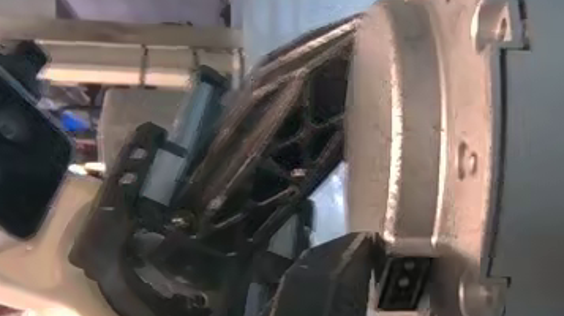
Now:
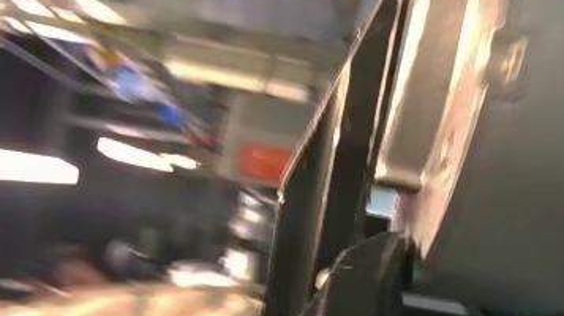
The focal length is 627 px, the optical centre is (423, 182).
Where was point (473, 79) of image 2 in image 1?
moved
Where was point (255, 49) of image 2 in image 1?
[123, 41]
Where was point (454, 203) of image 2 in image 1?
moved
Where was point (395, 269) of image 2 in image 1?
on the gripper
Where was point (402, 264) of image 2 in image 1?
on the gripper
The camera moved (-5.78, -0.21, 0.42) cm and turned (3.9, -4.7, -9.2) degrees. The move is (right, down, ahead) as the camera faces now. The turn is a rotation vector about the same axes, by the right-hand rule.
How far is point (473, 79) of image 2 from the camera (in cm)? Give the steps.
Same point in image 1: it moved, so can't triangulate
Estimated depth ≈ 7.1 cm
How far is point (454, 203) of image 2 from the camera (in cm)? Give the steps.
Same point in image 1: it moved, so can't triangulate
Estimated depth ≈ 7.5 cm
